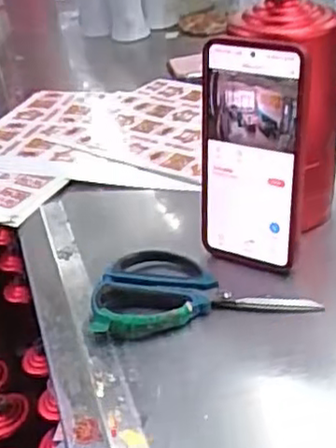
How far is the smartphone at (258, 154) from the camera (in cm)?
50.3
